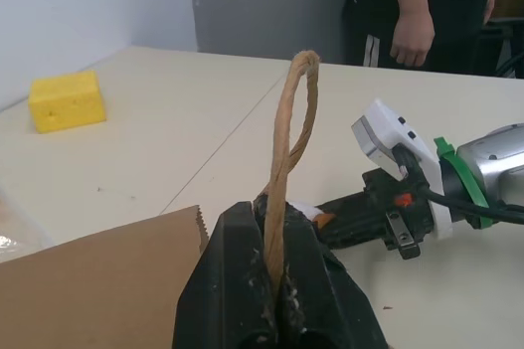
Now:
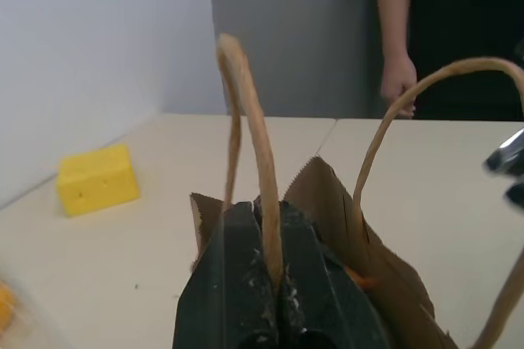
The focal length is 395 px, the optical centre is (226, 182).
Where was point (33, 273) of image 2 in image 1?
[8, 176]
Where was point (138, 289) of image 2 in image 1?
[100, 190]
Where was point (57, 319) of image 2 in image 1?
[30, 210]
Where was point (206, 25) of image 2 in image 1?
out of view
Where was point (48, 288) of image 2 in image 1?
[22, 188]
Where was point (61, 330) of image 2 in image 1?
[34, 217]
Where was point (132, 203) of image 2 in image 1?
[99, 124]
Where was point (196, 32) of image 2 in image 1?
out of view
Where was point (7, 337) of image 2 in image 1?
out of view
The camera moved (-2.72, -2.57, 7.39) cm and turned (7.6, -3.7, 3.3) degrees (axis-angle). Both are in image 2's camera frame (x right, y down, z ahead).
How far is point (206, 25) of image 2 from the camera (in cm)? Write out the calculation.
In image 1: out of view, so can't triangulate
Depth ≈ 92.5 cm
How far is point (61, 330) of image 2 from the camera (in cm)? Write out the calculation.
In image 1: (34, 217)
Lens distortion: small
Without the rotation = (34, 217) rotated by (-7.6, 3.7, -3.3) degrees = (65, 279)
Parallax in y = 279 − 330 = -51 px
Pixels from centre = 279 − 182 = 97 px
Depth = (focal length × move down − pixels from centre × move ahead) / parallax = (395 × (-2.57) − 97 × 7.39) / (-51) = (-1015.15 − 716.83) / (-51) = -1731.98 / (-51) = 34.0 cm
